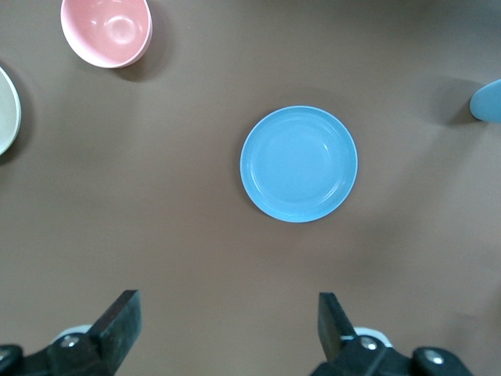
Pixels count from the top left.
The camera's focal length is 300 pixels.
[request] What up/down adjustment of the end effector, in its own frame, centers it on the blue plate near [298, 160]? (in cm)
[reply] Up by 6.6 cm.
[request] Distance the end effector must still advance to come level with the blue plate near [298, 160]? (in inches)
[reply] 14.8 in.
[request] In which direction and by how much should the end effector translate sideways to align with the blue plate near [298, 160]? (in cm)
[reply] Right by 9.5 cm.
